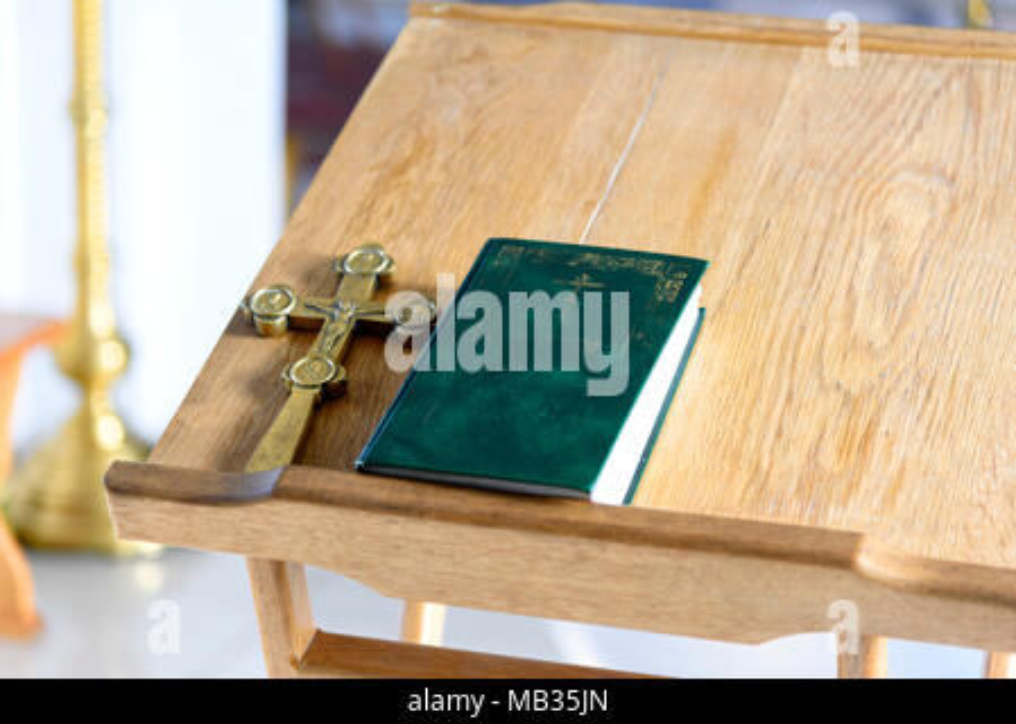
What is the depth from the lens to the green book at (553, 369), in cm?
216.7
